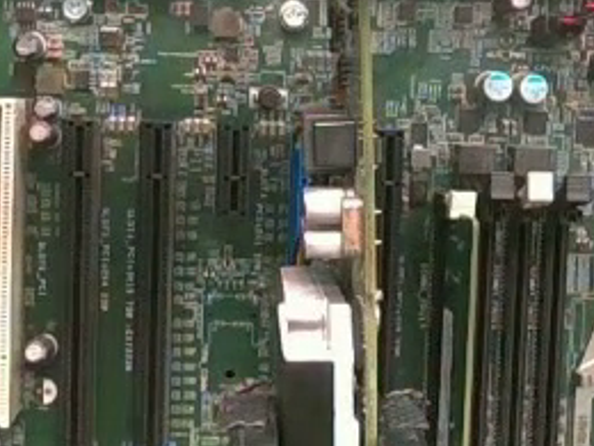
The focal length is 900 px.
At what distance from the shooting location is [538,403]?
0.257 meters

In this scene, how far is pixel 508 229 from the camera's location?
9.83 inches

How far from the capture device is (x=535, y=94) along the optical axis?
24.3 cm

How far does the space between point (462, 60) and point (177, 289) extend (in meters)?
0.100

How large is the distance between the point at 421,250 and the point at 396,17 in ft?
0.211

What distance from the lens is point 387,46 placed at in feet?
0.802

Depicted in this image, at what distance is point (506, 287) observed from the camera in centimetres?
25.3

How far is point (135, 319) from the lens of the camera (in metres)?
0.246

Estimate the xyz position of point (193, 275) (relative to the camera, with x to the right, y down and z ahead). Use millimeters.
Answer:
(-29, 14, 248)

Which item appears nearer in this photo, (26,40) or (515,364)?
(26,40)

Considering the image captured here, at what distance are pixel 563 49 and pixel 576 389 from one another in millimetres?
95

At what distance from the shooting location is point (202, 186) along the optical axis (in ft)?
0.804

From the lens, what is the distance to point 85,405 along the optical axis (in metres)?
0.248

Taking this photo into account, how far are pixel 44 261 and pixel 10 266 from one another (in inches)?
0.55

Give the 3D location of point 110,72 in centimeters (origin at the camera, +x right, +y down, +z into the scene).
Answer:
(-5.0, -4.1, 24.0)

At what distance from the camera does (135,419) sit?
9.77 inches

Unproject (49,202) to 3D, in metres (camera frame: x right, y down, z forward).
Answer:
(-0.067, -0.006, 0.242)

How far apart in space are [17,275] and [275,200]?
7.2 cm

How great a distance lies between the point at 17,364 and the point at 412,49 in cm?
13.6

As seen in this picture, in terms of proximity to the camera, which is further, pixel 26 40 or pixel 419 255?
pixel 419 255
